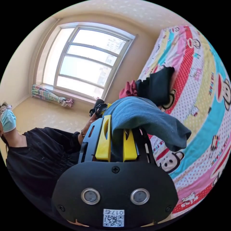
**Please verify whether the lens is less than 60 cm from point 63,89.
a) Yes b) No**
b)

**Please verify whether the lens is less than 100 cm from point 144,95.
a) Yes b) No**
a)

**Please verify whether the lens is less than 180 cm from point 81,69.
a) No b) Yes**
b)

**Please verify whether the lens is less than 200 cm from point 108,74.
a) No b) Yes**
b)

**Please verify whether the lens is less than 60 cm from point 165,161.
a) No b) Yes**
b)

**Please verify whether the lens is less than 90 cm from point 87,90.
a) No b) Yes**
a)

